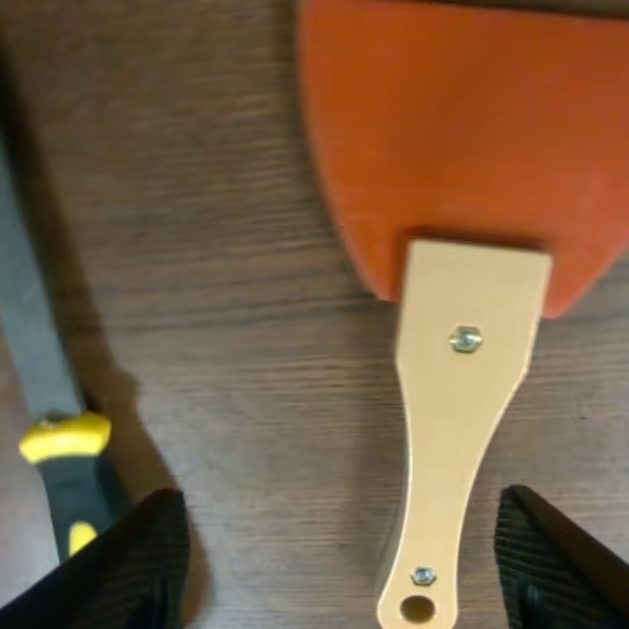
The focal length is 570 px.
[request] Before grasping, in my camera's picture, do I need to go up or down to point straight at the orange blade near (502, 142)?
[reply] up
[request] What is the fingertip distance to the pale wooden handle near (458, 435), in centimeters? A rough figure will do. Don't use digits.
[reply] seven centimetres
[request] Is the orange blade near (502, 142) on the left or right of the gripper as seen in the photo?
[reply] right
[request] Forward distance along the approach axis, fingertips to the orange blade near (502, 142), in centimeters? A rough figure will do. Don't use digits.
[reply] seven centimetres
